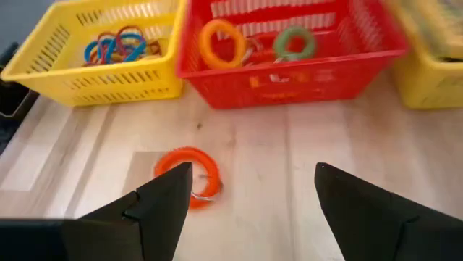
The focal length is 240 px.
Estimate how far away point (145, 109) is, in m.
0.229
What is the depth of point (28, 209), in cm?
19.2
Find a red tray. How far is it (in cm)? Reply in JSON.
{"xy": [289, 80], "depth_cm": 16.9}
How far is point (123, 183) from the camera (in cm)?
19.1
